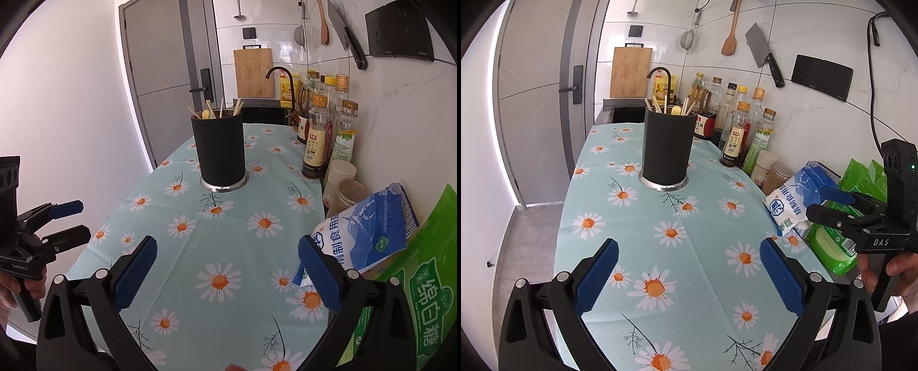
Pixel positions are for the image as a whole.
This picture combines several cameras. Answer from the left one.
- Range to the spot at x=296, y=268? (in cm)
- 23.0 centimeters.
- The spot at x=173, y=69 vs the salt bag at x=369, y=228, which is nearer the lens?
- The salt bag at x=369, y=228.
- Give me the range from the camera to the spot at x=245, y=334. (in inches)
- 6.5 inches.
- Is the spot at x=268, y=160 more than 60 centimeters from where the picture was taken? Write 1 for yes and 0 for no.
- 0
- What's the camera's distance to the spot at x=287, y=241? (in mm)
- 273 millimeters.
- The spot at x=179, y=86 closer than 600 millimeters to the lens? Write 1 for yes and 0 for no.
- 0
